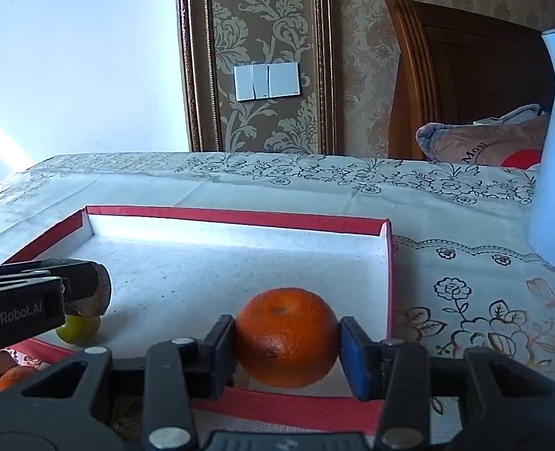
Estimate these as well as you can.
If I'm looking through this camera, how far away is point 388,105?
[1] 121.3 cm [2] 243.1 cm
1
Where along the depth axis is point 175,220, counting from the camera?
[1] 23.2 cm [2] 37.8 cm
2
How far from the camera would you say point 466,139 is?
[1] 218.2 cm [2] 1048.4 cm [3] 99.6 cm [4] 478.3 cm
3
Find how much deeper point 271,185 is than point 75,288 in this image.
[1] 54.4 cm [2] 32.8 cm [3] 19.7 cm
2
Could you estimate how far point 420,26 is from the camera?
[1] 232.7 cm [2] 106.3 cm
2
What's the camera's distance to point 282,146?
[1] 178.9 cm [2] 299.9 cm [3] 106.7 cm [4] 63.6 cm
3
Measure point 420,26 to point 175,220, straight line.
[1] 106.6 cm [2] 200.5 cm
1
